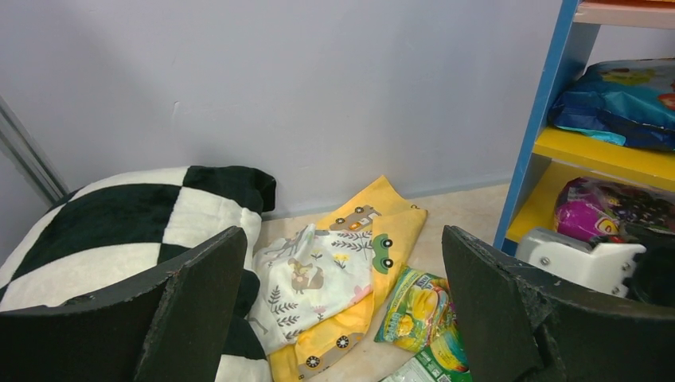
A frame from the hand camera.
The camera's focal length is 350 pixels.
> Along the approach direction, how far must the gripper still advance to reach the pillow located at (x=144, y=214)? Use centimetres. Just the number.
18.0
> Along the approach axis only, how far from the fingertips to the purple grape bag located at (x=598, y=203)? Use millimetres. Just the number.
138
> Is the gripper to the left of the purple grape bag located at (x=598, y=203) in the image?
yep
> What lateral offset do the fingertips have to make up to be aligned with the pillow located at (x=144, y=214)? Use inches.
left by 10.1
